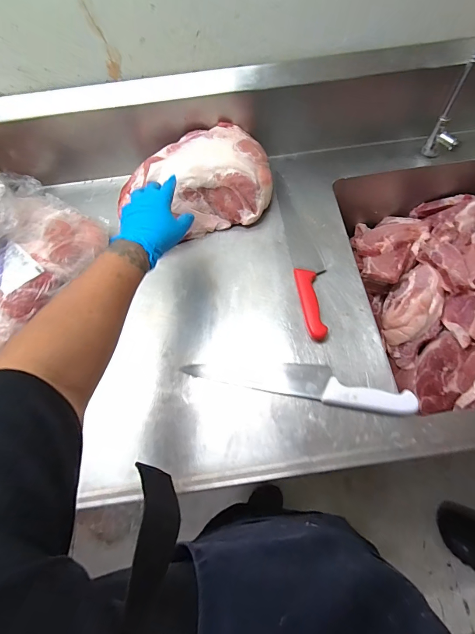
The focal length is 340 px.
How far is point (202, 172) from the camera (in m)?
0.654
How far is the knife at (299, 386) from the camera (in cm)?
54.1
